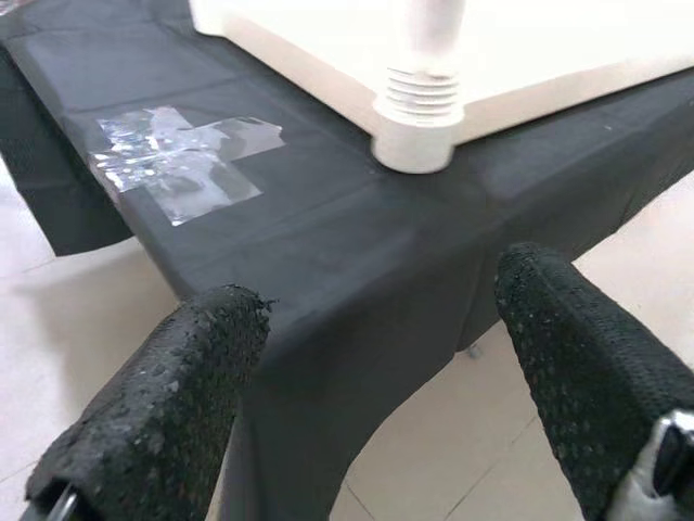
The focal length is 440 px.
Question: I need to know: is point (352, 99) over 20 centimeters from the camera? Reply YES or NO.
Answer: YES

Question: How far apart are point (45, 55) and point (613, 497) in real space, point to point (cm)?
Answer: 57 centimeters

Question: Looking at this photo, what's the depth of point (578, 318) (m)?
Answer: 0.07 meters

